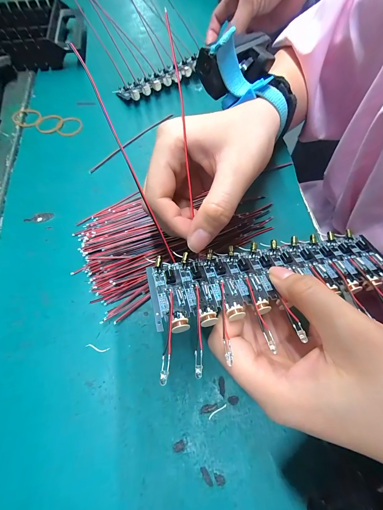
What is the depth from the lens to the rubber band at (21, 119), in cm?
28.4
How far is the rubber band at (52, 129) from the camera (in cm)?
28.2
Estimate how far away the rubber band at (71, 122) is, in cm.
28.1
